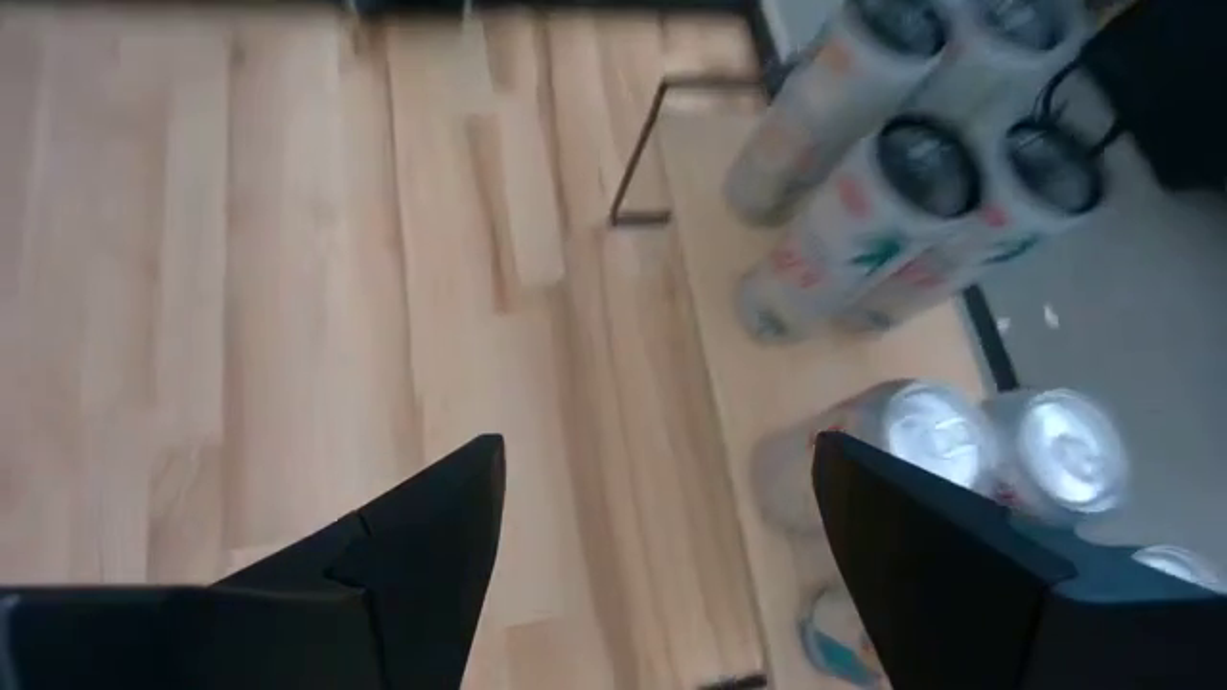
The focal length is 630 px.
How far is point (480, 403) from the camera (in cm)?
50.1
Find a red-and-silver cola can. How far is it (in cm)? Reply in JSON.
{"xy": [1045, 183], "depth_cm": 28.3}
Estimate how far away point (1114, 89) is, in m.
2.025
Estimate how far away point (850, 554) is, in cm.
9.4
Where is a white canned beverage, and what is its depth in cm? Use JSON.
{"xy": [896, 200], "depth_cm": 26.3}
